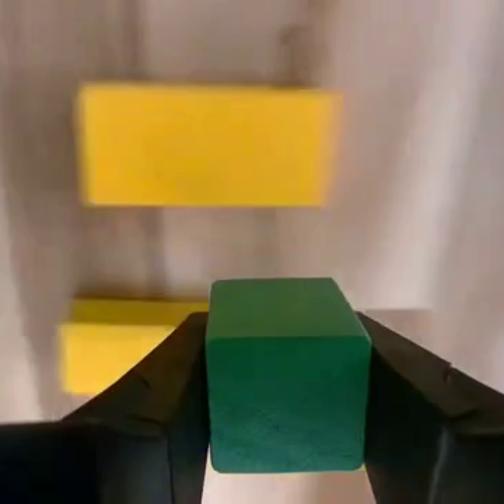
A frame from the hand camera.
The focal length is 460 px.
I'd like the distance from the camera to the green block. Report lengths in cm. 8.1 cm.
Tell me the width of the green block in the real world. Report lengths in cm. 3.0 cm.
